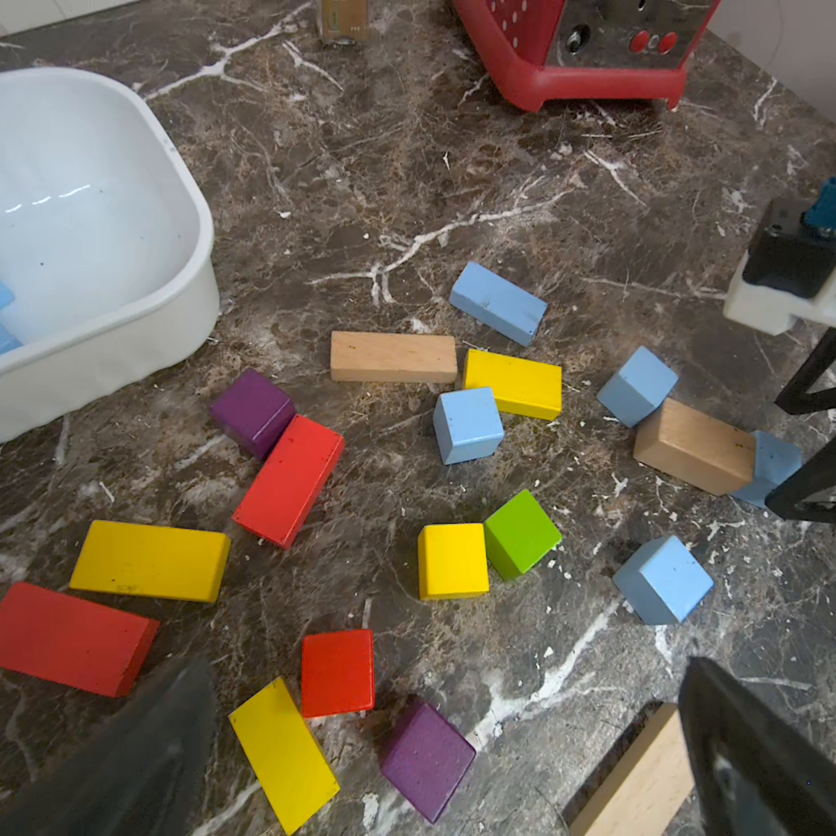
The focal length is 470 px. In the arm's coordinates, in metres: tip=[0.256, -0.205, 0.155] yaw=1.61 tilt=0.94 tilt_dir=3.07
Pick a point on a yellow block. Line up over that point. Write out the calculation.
Yellow block: pixel (282, 754)
Spot straight below the gripper: (400, 672)
Error right in the picture ≈ -0.048 m
Error up in the picture ≈ -0.028 m
Picture right, in the arm's axes = (cos(yaw), sin(yaw)) = (cos(1.61), sin(1.61)) = (-0.039, 0.999)
Picture up, in the arm's axes = (-sin(yaw), cos(yaw)) = (-0.999, -0.039)
Move = error right × picture right + error up × picture up = -0.048 × (-0.039, 0.999) + (-0.028) × (-0.999, -0.039) = (0.030, -0.047) m
New position = tip + move = (0.256, -0.205) + (0.030, -0.047) = (0.286, -0.252) m
Length of the move = √(0.030² + (-0.047)²) = 0.056 m
Lined up to begin with (within 0.02 m)? 0.056 ≥ 0.02, so no
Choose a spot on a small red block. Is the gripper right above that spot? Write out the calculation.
Small red block: pixel (336, 668)
Spot straight below the gripper: (400, 672)
Error right in the picture ≈ -0.029 m
Error up in the picture ≈ 0.002 m
Picture right, in the arm's axes = (cos(yaw), sin(yaw)) = (cos(1.61), sin(1.61)) = (-0.039, 0.999)
Picture up, in the arm's axes = (-sin(yaw), cos(yaw)) = (-0.999, -0.039)
Move = error right × picture right + error up × picture up = -0.029 × (-0.039, 0.999) + 0.002 × (-0.999, -0.039) = (-0.001, -0.029) m
New position = tip + move = (0.256, -0.205) + (-0.001, -0.029) = (0.255, -0.234) m
Length of the move = √((-0.001)² + (-0.029)²) = 0.029 m
Lined up (within 0.02 m)? 0.029 ≥ 0.02, so no
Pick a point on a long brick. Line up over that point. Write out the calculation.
Long brick: pixel (495, 304)
Spot straight below the gripper: (400, 672)
Error right in the picture ≈ 0.052 m
Error up in the picture ≈ 0.201 m
Picture right, in the arm's axes = (cos(yaw), sin(yaw)) = (cos(1.61), sin(1.61)) = (-0.039, 0.999)
Picture up, in the arm's axes = (-sin(yaw), cos(yaw)) = (-0.999, -0.039)
Move = error right × picture right + error up × picture up = 0.052 × (-0.039, 0.999) + 0.201 × (-0.999, -0.039) = (-0.203, 0.044) m
New position = tip + move = (0.256, -0.205) + (-0.203, 0.044) = (0.053, -0.161) m
Length of the move = √((-0.203)² + 0.044²) = 0.208 m
Lined up to begin with (within 0.02 m)? 0.208 ≥ 0.02, so no
